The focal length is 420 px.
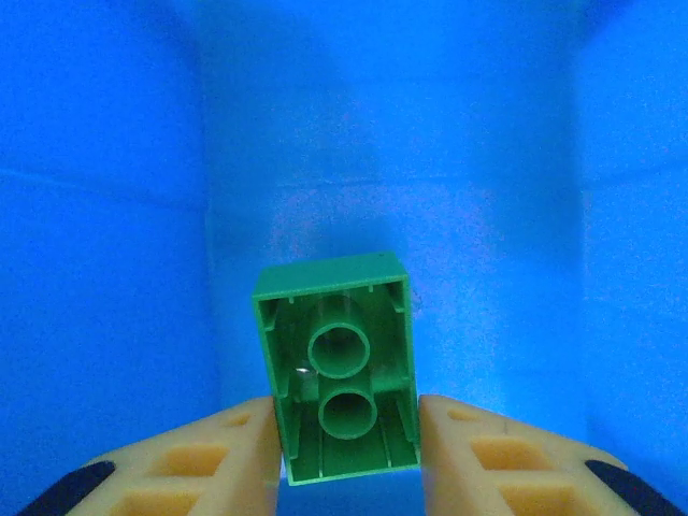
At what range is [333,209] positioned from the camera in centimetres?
14.3

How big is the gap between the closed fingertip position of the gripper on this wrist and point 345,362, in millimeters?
13

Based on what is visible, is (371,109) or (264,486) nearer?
(264,486)

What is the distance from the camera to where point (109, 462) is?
0.064m

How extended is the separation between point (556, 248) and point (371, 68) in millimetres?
88

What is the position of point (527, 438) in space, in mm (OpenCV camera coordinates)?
(30, 30, 70)

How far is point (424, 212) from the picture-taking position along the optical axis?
0.466ft

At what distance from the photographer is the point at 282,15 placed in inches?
5.55

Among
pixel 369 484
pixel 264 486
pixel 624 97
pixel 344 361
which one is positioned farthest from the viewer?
pixel 369 484

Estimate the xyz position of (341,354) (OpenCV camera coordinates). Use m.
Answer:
(-0.001, 0.024, 0.105)

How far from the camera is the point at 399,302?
9.3cm

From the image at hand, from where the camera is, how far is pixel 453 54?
0.139 metres

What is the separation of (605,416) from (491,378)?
0.039 metres

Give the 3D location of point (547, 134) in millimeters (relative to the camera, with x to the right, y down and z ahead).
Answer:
(67, -41, 139)

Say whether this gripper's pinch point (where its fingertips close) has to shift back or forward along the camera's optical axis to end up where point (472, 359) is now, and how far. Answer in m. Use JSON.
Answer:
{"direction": "forward", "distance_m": 0.051}

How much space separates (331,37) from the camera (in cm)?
14.1

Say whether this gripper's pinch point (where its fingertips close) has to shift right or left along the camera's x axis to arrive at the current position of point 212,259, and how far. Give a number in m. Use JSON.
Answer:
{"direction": "left", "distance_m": 0.047}

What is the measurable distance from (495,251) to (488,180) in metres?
0.024

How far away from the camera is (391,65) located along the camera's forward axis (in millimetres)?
140

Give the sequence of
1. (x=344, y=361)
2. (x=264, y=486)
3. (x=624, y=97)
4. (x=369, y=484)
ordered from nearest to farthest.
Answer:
(x=264, y=486), (x=344, y=361), (x=624, y=97), (x=369, y=484)

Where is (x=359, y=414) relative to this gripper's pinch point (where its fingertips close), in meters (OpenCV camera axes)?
(0.002, 0.004, 0.012)

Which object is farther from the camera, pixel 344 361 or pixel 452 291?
pixel 452 291

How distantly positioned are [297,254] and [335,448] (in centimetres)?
6.5

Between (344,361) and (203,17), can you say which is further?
(203,17)

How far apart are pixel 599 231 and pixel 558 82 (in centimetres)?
5.1

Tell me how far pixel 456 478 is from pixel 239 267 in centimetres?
10.4

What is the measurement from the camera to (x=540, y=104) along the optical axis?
0.139m
